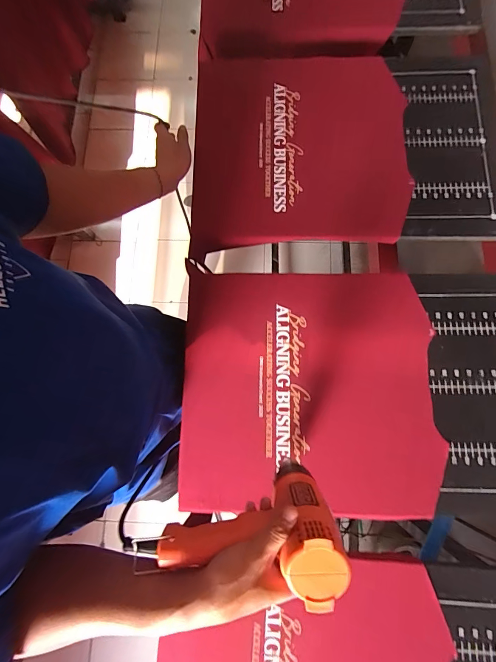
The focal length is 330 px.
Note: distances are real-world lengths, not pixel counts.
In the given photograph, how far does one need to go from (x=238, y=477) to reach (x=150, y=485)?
0.175 m

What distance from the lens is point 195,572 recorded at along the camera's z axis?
1.074 ft

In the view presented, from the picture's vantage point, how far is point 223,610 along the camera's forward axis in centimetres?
29.7

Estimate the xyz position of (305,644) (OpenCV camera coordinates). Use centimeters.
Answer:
(8.5, 46.6, 49.4)

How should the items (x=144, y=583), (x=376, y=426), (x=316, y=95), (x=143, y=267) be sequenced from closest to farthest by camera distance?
(x=144, y=583)
(x=376, y=426)
(x=316, y=95)
(x=143, y=267)

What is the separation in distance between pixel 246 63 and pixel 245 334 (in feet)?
2.050

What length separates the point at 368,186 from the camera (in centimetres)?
65.0

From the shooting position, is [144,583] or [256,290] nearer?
[144,583]

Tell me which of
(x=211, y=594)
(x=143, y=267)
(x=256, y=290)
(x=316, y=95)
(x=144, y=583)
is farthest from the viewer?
(x=143, y=267)

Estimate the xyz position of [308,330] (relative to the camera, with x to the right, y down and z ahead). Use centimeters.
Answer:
(10.6, 0.0, 58.7)

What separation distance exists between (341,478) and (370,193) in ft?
1.724

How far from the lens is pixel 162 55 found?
211.0 centimetres

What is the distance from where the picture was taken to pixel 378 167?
0.671m

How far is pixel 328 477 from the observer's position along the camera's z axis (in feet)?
1.743

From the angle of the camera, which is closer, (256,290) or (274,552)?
(274,552)

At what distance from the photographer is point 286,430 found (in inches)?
21.76

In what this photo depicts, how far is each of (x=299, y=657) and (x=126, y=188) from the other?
77.3cm

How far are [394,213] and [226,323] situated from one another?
0.381 metres

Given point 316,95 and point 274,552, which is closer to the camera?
point 274,552

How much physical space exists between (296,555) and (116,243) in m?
1.681

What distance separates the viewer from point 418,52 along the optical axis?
76.6 cm

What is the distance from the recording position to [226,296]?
0.606 meters

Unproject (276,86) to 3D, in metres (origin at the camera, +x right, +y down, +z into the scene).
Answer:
(0.059, -0.512, 0.698)
